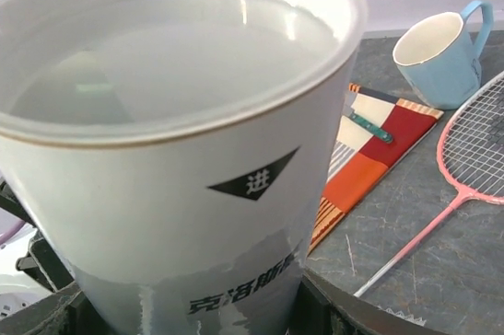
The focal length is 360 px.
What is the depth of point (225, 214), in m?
0.07
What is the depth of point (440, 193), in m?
0.46
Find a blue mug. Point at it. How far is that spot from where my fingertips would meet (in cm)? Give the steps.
Where the fingertips would meet: pixel (202, 265), depth: about 14.9 cm
Blue mug: pixel (439, 69), depth: about 44.6 cm
Ahead = object depth - fingertip depth = 44.6 - 14.9 = 29.7 cm
Right of the fingertips: about 29.3 cm
Down from the fingertips: about -20.4 cm
Straight-line distance = sqrt(ahead^2 + right^2 + down^2) = sqrt(29.7^2 + 29.3^2 + (-20.4)^2) = 46.4 cm
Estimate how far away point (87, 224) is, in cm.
6.6
